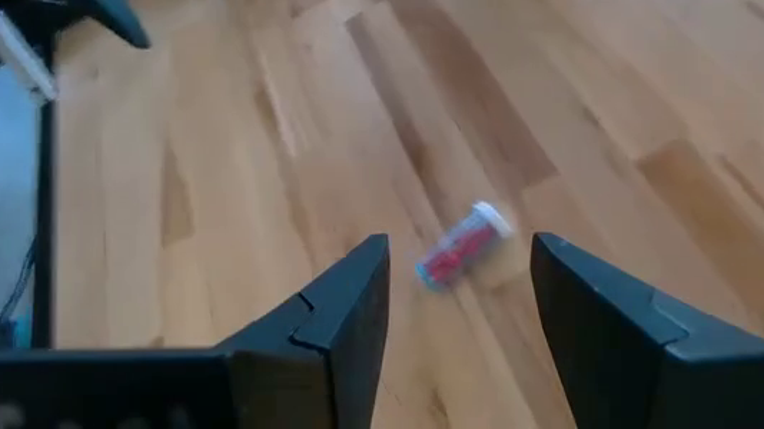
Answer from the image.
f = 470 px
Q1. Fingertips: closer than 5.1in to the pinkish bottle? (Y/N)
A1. N

